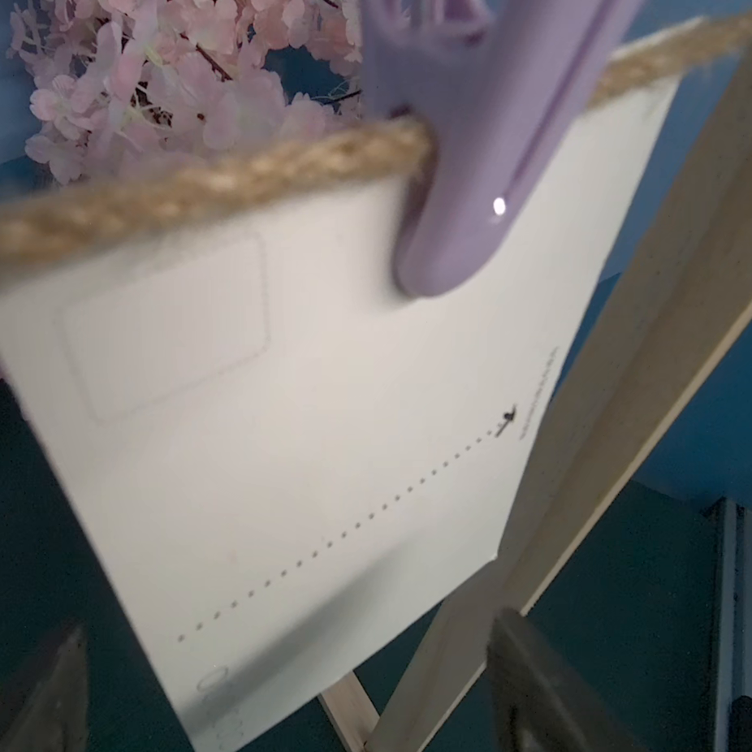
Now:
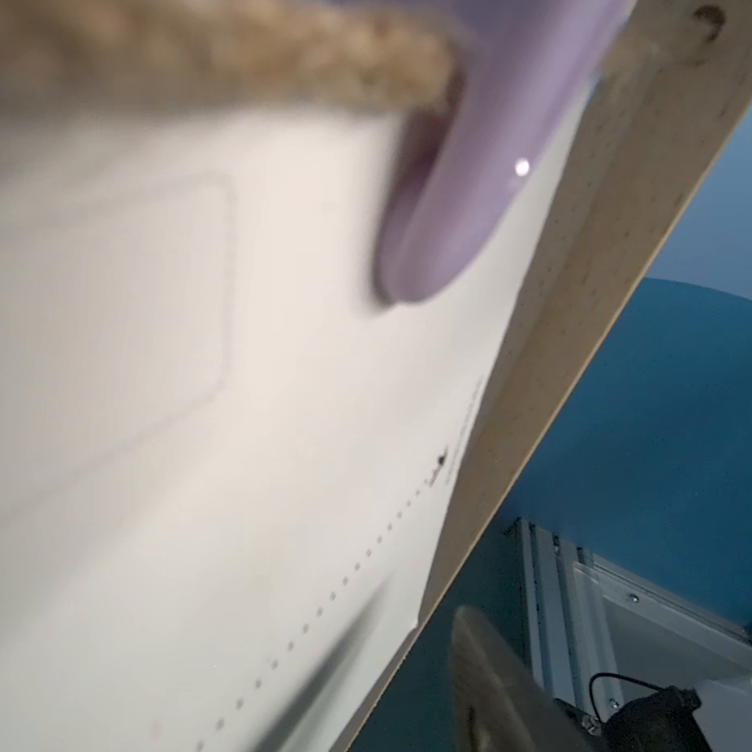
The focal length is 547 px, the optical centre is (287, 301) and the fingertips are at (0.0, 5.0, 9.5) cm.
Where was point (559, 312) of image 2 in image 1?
[698, 283]
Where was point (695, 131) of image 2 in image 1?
out of view
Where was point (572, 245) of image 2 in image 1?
[716, 212]
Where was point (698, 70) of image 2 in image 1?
out of view
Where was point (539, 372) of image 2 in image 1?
[673, 343]
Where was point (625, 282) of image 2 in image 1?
out of view
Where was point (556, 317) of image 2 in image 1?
[694, 289]
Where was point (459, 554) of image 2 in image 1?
[586, 511]
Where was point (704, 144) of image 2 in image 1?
out of view
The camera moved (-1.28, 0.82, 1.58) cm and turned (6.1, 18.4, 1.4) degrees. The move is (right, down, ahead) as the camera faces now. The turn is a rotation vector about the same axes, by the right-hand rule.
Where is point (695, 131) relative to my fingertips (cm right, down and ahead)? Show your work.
In image 1: out of view, so can't triangulate
Depth: about 10.7 cm
Right of the camera: about 8.0 cm
Down from the camera: about -3.1 cm
Offset = (right, down, depth) - fingertips = (8.0, -3.1, 10.7) - (0.0, 5.0, 9.5) = (8.0, -8.1, 1.2) cm
Between the fingers? no
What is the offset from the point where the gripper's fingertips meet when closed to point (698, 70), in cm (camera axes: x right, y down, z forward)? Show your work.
In image 1: out of view, so can't triangulate
Depth: about 10.4 cm
Right of the camera: about 7.9 cm
Down from the camera: about -4.1 cm
Offset = (right, down, depth) - fingertips = (7.9, -4.1, 10.4) - (0.0, 5.0, 9.5) = (7.9, -9.1, 0.9) cm
Between the fingers? no
